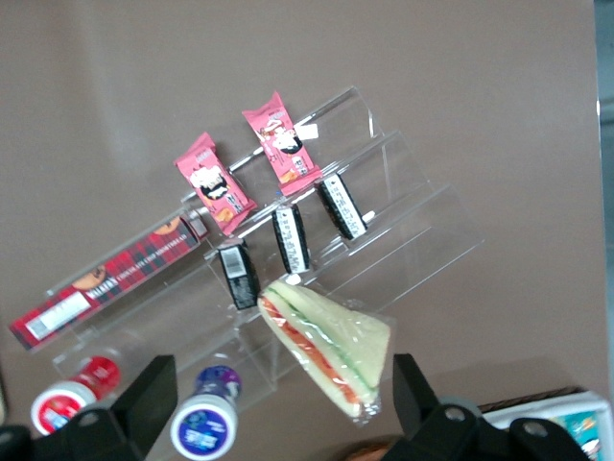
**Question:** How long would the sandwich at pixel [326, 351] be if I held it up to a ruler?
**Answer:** Approximately 0.127 metres.

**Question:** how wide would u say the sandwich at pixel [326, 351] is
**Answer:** Approximately 0.082 metres.

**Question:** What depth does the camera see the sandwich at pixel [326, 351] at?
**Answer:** Approximately 0.336 metres.

